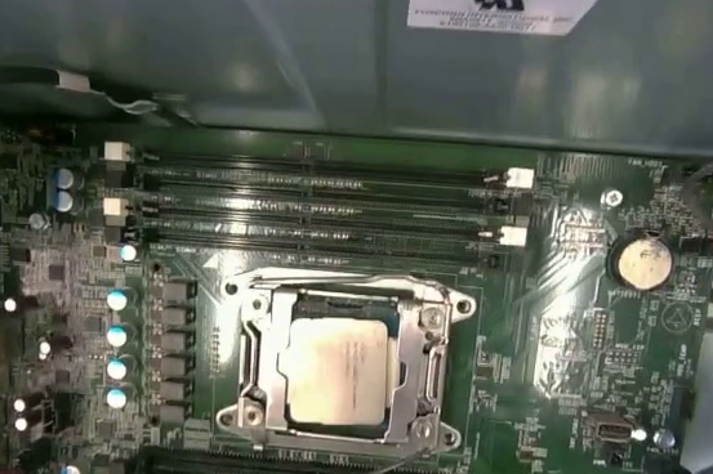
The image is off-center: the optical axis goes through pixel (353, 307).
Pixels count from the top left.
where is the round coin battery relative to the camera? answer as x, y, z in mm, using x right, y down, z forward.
(113, -18, 197)
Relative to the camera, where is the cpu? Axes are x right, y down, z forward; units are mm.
(-6, 25, 206)
